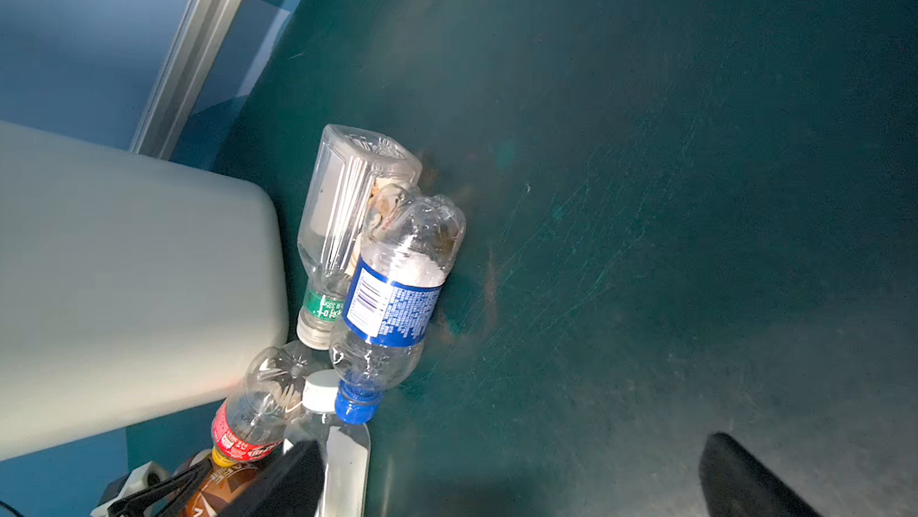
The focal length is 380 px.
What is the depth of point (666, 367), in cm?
18.4
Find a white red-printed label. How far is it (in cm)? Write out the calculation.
Pixel: (236, 448)
Opposite edges: (213, 420), (262, 457)
Apparent span = sqrt((262 - 213)^2 + (457 - 420)^2) = 61 px
True span: about 5.1 cm
Depth = focal length * true span / apparent span = 380 * 5.1 / 61 = 31.8 cm
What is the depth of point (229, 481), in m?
0.350
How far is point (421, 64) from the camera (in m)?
0.299
